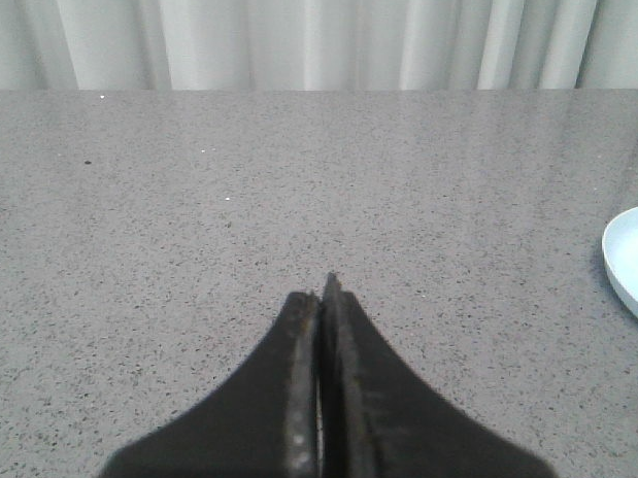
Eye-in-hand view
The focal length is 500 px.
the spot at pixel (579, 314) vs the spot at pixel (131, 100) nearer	spot at pixel (579, 314)
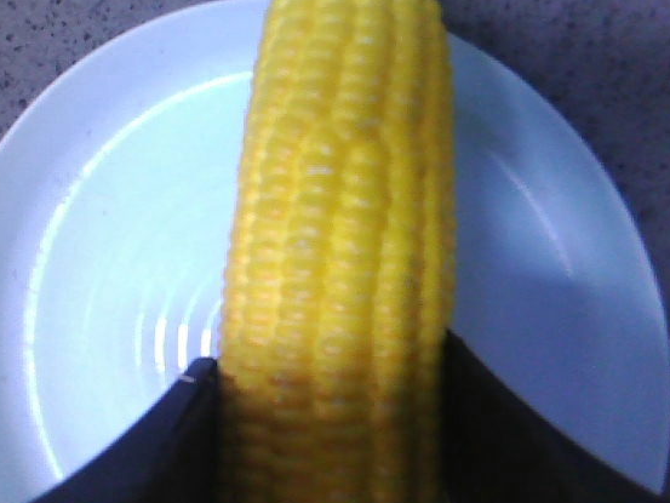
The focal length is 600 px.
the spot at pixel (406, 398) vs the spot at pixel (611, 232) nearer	spot at pixel (406, 398)
